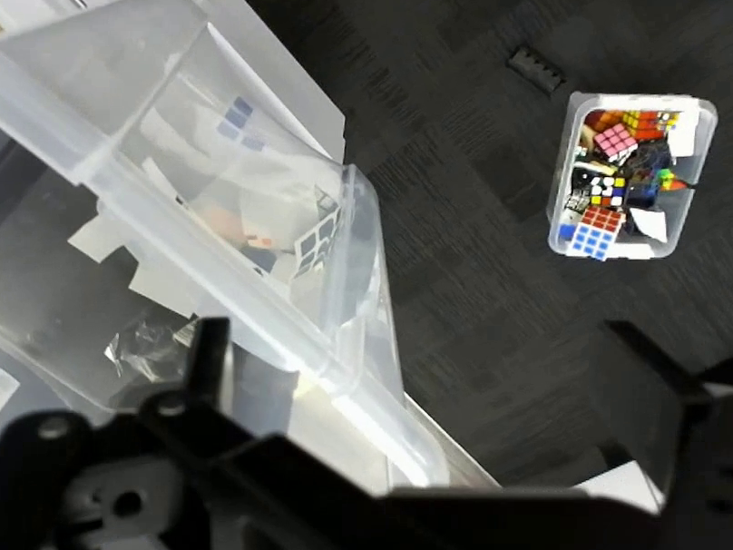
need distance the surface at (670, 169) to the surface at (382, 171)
0.57 m.
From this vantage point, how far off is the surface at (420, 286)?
1.66 m.
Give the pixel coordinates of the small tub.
(679, 207)
